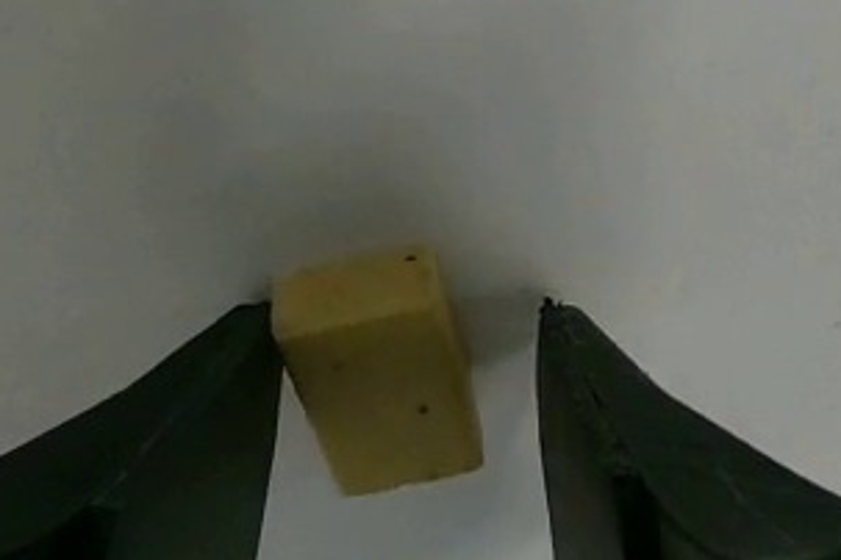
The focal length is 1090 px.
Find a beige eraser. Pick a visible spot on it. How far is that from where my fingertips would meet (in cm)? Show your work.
Where the fingertips would meet: pixel (399, 325), depth ≈ 14.9 cm
Beige eraser: pixel (376, 406), depth ≈ 14.3 cm
Ahead = object depth - fingertip depth = 14.3 - 14.9 = -0.6 cm
Right of the fingertips ≈ -0.3 cm
Down from the fingertips ≈ 1.0 cm
Total distance = √(ahead² + right² + down²) = √((-0.6)² + (-0.3)² + 1.0²) = 1.2 cm
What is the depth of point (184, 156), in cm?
13.4
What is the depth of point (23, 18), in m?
0.12
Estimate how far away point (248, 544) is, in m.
0.12
